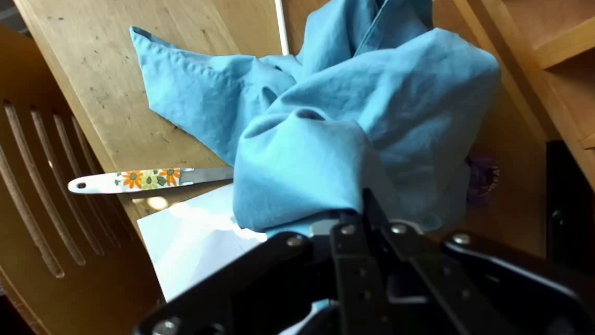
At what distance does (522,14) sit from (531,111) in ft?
0.65

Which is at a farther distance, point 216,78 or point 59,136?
point 59,136

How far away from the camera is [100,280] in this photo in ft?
1.45

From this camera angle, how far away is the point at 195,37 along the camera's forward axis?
0.43 meters

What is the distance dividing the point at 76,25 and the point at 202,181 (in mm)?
221

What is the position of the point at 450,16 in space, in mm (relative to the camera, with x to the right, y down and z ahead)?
(191, -188, 482)

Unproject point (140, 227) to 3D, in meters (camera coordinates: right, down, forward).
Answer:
(-0.165, 0.063, 0.398)

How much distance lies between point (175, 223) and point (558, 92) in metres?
0.37

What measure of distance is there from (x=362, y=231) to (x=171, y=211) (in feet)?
1.04

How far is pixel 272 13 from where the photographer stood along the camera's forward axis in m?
0.45

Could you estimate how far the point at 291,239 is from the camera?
12.0 cm

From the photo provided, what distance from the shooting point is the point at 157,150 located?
0.41m

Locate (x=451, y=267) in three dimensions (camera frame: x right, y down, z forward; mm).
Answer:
(40, 26, 101)

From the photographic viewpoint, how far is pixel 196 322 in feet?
0.28

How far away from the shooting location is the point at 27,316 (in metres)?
0.34

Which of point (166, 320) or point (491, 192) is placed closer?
point (166, 320)

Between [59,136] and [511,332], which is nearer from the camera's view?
[511,332]

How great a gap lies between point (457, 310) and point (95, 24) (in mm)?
460

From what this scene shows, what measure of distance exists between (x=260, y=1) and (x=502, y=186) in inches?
14.32

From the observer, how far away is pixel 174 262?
0.40 meters

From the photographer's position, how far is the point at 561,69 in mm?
318

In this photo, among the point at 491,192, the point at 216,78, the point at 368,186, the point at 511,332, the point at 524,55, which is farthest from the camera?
the point at 491,192

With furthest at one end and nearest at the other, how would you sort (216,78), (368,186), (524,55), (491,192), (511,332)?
(491,192)
(216,78)
(524,55)
(368,186)
(511,332)
